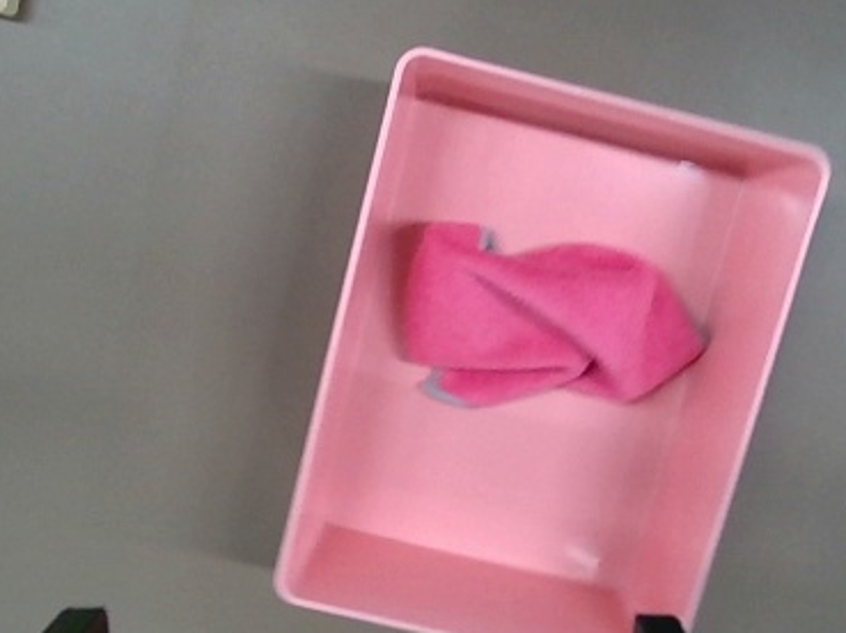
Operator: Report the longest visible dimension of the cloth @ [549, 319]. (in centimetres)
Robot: It measures roughly 19.7 cm.
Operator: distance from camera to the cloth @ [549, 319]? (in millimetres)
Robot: Maybe 531 mm.
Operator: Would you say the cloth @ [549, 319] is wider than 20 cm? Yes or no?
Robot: no
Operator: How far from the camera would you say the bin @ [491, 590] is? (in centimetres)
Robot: Roughly 57.2 cm.
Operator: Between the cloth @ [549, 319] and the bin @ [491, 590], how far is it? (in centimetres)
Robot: Around 18.3 cm.
